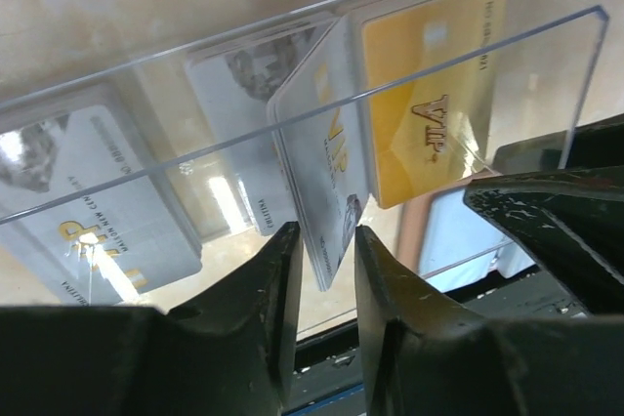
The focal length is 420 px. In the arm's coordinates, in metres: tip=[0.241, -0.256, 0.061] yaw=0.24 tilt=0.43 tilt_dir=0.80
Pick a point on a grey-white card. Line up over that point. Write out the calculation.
Grey-white card: pixel (319, 168)
Going straight down, the gripper lands at: (325, 236)
Offset right in the picture ~ -0.001 m
Offset up in the picture ~ 0.027 m
Picture right, in the arm's axes = (cos(yaw), sin(yaw)) = (cos(0.24), sin(0.24)) = (0.971, 0.238)
Picture up, in the arm's axes = (-sin(yaw), cos(yaw)) = (-0.238, 0.971)
Move = offset right * picture right + offset up * picture up = -0.001 * (0.971, 0.238) + 0.027 * (-0.238, 0.971) = (-0.007, 0.026) m
New position = tip + move = (0.241, -0.256) + (-0.007, 0.026) = (0.234, -0.230) m
Distance to move = sqrt((-0.007)**2 + 0.026**2) = 0.027 m
Already lined up (within 0.02 m)? 0.027 >= 0.02, so no
